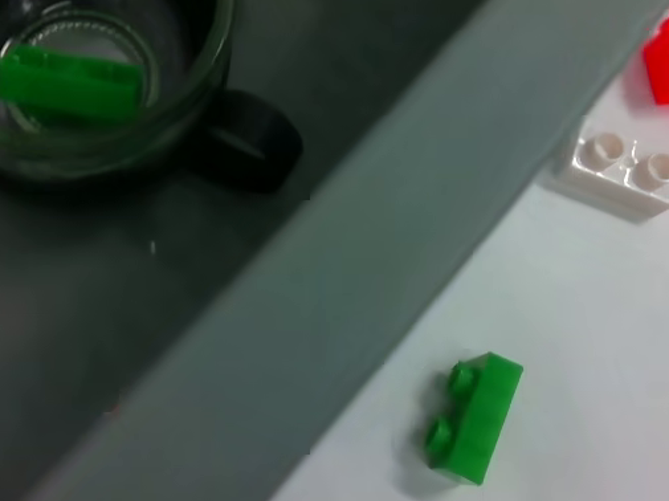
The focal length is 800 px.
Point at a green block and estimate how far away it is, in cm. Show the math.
Pixel: (69, 82)
Edge pixels: (63, 121), (75, 55)
Size in pixels = sqrt((75 - 63)^2 + (121 - 55)^2) = 67 px
Physical size ≈ 1.7 cm
Depth = focal length * physical size / size in pixels = 800 * 1.7 / 67 = 20.3 cm
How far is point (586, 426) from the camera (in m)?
0.216
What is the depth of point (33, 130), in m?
0.203
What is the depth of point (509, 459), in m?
0.211
